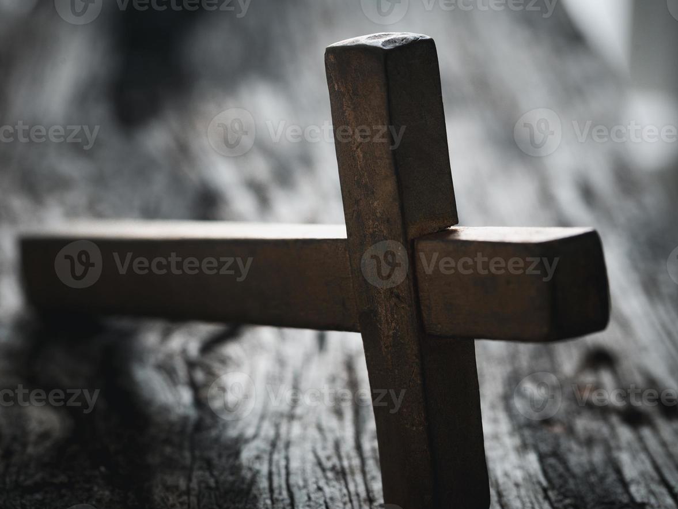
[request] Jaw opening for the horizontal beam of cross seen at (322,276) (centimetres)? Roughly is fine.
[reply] approx. 2 centimetres
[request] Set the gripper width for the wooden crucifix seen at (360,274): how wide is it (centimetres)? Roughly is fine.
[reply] approx. 9 centimetres
